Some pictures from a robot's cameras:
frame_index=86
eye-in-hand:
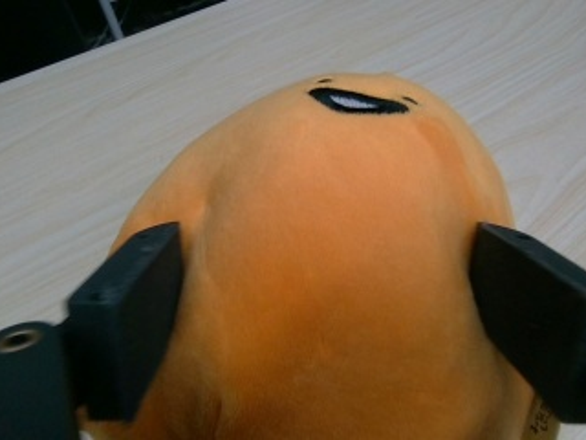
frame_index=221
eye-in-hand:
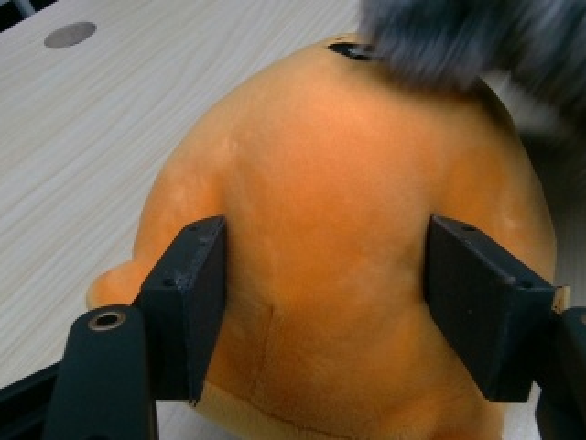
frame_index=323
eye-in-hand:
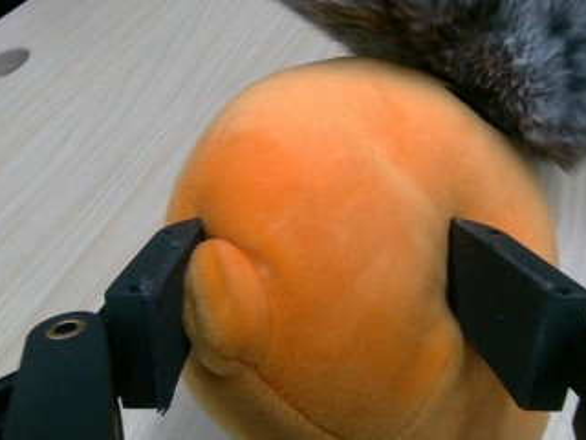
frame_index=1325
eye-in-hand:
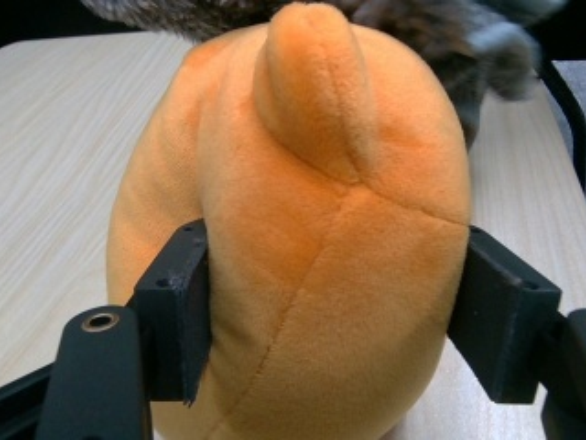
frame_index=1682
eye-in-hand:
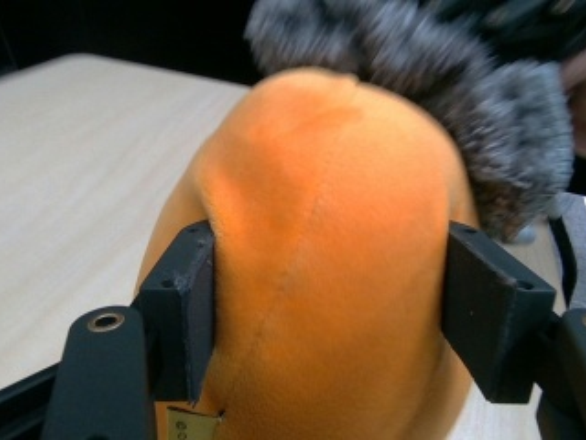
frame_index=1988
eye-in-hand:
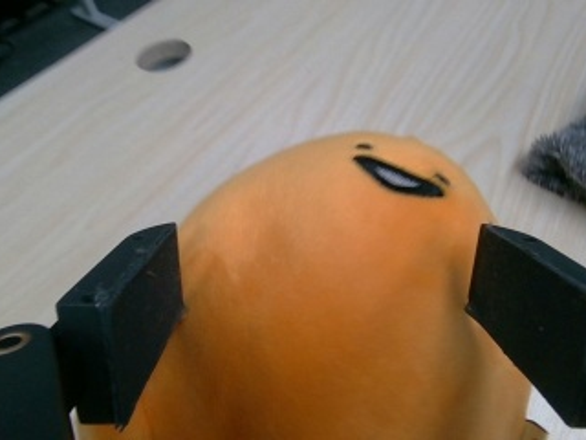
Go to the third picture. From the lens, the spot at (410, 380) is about eight centimetres away.
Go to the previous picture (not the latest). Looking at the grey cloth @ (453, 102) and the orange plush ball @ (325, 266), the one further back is the grey cloth.
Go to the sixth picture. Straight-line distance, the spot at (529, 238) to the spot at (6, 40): two hundred twenty-four centimetres.
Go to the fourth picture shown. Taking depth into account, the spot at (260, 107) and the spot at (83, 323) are five centimetres apart.
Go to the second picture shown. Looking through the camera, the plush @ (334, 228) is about nine centimetres away.
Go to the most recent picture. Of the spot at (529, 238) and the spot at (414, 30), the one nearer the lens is the spot at (529, 238).
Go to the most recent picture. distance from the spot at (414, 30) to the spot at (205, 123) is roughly nineteen centimetres
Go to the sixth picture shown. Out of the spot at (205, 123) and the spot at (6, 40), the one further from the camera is the spot at (6, 40).
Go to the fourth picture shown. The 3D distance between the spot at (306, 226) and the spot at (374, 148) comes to two centimetres.
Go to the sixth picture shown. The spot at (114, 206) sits twenty-five centimetres from the camera.
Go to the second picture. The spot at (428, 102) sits ten centimetres from the camera.
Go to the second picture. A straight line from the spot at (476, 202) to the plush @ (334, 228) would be four centimetres long.
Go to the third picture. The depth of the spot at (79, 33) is thirty-seven centimetres.
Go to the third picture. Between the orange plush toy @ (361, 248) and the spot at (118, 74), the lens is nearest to the orange plush toy @ (361, 248).
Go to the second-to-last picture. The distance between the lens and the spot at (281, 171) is eight centimetres.
